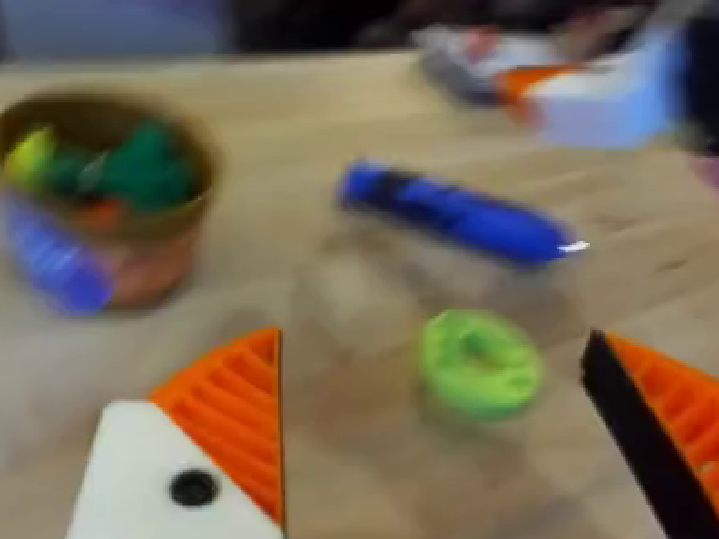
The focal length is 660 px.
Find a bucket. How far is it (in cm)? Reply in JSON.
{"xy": [93, 267], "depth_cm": 39.8}
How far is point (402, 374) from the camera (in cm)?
47.6
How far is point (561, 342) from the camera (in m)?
0.55
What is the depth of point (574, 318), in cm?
57.3
